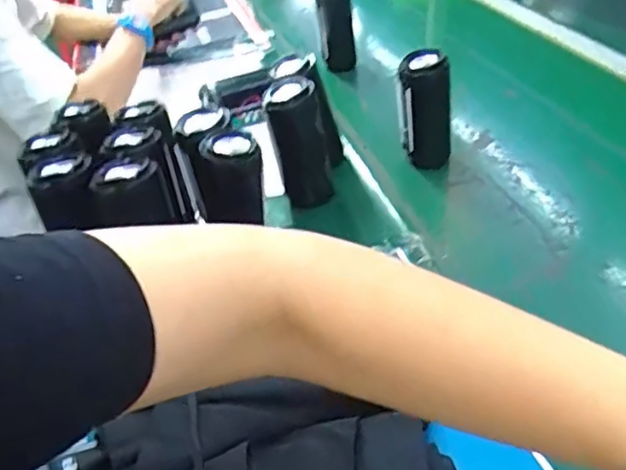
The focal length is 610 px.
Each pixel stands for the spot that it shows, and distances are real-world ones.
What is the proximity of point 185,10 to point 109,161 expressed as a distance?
20.37 inches

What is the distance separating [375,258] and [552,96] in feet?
2.34

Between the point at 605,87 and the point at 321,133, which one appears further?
the point at 605,87

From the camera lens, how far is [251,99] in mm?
872

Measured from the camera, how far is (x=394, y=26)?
1337 millimetres

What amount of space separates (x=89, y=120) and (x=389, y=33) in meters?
0.88

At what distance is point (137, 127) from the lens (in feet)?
2.06

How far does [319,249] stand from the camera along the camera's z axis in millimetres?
287

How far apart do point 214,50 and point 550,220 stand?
0.66 meters

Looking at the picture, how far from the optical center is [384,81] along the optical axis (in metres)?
1.00

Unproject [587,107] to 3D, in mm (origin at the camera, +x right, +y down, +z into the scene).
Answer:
(379, -176, 840)

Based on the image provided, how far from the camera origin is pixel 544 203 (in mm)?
705

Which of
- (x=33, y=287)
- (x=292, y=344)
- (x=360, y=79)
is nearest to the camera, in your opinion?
(x=33, y=287)

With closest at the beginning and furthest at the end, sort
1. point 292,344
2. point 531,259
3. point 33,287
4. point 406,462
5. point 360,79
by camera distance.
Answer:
point 33,287 → point 292,344 → point 406,462 → point 531,259 → point 360,79

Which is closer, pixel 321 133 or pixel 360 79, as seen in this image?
pixel 321 133

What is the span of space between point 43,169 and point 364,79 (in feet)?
1.93

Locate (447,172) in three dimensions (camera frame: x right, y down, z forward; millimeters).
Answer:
(173, -81, 787)

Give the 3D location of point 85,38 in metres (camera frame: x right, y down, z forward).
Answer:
(-0.415, -0.360, 1.116)

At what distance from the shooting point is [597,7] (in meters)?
1.48

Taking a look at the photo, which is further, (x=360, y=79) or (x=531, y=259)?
(x=360, y=79)

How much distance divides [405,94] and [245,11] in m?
0.58

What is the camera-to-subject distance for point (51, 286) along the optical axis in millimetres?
208

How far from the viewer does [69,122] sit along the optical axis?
24.74 inches
